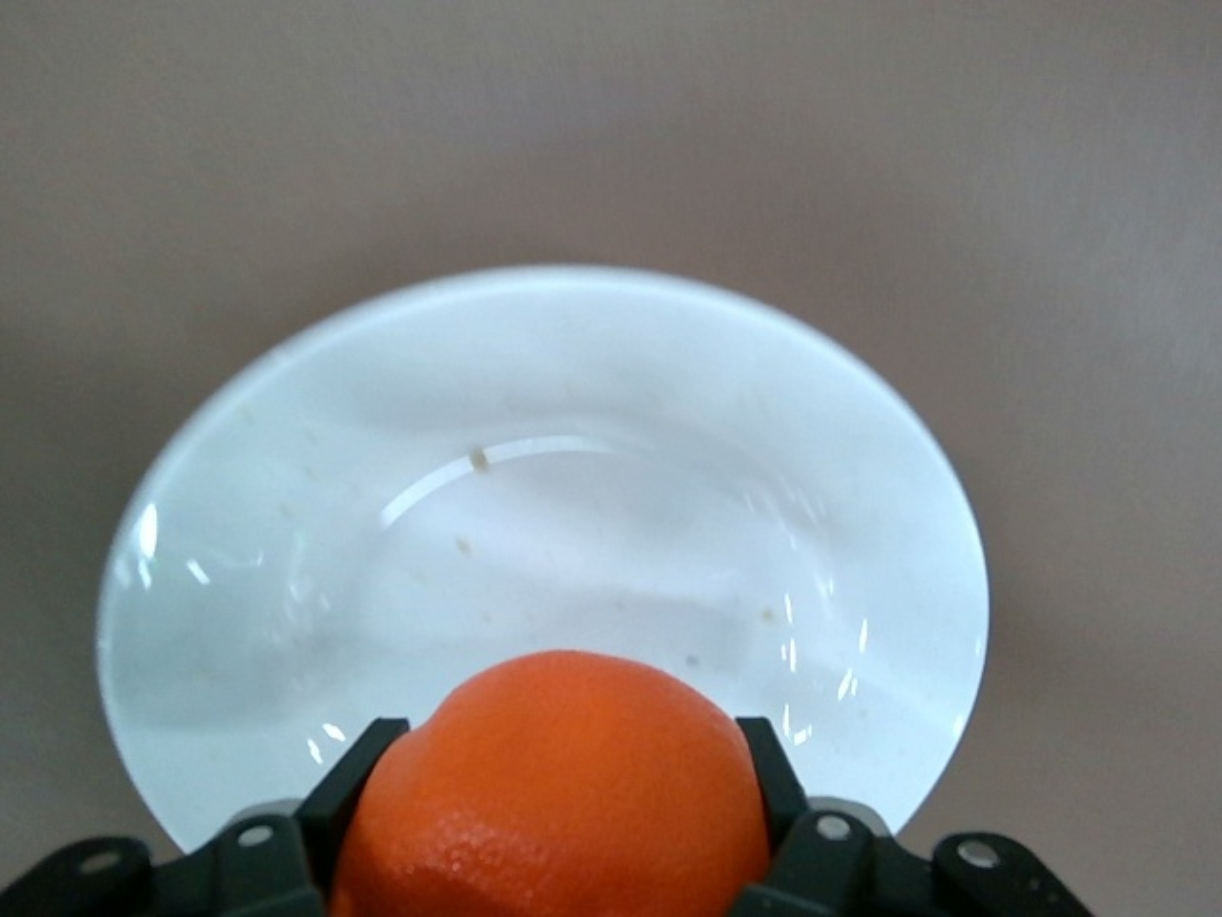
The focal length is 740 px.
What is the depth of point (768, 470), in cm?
19.4
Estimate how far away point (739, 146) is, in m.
0.175
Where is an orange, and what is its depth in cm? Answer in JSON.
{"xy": [575, 784], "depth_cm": 10.7}
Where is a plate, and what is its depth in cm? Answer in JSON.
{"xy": [489, 467], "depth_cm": 19.1}
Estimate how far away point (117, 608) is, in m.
0.177
